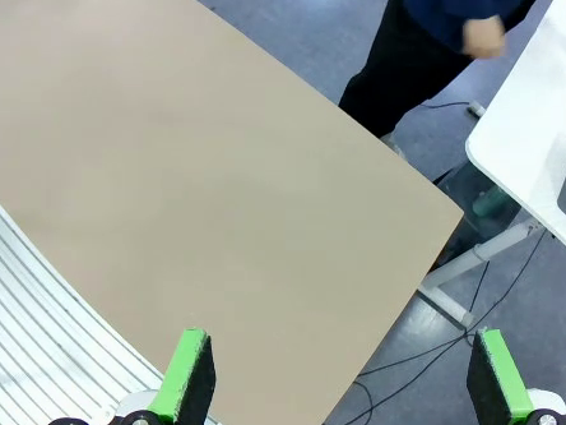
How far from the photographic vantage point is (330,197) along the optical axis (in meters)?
0.843

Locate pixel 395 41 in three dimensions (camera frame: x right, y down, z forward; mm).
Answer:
(278, -433, 1090)

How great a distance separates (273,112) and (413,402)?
1262 millimetres

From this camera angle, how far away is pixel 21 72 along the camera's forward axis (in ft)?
2.719

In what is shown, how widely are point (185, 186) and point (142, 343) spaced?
0.913 feet

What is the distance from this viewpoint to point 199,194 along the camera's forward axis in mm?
800

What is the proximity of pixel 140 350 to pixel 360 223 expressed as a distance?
1.444 ft

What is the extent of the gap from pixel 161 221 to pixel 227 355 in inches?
9.79

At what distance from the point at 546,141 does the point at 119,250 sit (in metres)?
1.003

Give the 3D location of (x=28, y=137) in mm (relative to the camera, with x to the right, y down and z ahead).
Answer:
(-486, -142, 782)

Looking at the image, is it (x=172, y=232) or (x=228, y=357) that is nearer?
(x=228, y=357)

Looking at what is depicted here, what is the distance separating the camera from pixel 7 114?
0.789m

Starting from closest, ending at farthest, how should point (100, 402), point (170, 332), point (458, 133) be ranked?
1. point (170, 332)
2. point (100, 402)
3. point (458, 133)

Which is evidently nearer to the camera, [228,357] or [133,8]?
[228,357]

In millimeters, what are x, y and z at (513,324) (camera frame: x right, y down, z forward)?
(980, 484, 1774)

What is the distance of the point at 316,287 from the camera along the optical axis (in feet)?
2.539

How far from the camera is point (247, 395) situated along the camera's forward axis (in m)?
0.690

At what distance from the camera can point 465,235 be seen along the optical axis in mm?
1485

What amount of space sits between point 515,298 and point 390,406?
2.465ft

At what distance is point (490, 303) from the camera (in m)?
1.790

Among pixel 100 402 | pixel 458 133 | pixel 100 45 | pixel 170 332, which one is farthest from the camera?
pixel 458 133

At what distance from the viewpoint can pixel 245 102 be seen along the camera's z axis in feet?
2.910

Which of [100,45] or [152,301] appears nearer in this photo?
[152,301]
